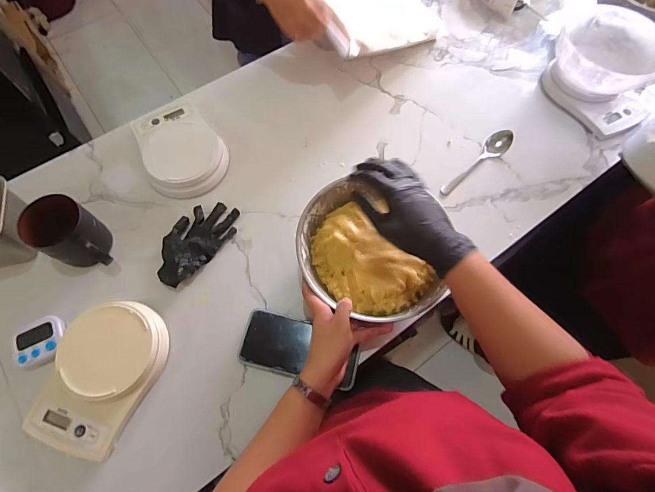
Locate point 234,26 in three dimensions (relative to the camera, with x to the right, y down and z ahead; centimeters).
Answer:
(-22.4, -53.1, 86.5)

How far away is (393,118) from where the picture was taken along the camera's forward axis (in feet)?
2.228

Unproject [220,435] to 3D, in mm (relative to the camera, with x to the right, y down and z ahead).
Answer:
(-142, 252, 475)

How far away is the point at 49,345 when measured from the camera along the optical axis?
1.631ft

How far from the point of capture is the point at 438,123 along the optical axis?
0.674 metres

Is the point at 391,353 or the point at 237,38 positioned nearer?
the point at 237,38

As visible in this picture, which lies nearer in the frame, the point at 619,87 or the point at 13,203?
the point at 13,203

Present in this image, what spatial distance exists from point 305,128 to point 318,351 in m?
0.432

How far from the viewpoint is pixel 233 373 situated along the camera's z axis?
503mm

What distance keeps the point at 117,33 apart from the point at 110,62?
22.1 cm

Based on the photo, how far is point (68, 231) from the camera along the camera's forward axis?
19.62 inches

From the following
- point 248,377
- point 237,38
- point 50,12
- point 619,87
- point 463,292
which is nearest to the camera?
point 463,292

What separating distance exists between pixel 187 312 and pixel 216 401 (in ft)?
0.441

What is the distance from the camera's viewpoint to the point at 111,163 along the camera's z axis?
2.080 ft

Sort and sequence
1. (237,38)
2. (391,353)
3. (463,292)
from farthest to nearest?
(391,353) → (237,38) → (463,292)

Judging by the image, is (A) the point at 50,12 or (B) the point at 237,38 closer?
(B) the point at 237,38

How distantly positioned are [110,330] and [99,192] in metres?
0.248

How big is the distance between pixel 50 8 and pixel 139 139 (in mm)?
1820

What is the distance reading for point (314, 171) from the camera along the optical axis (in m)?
0.636

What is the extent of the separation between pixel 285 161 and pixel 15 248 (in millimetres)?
435

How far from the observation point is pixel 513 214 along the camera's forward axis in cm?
59.7

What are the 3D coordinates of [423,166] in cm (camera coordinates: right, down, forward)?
(17.0, -14.1, 63.5)

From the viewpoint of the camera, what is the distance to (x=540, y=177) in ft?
2.090
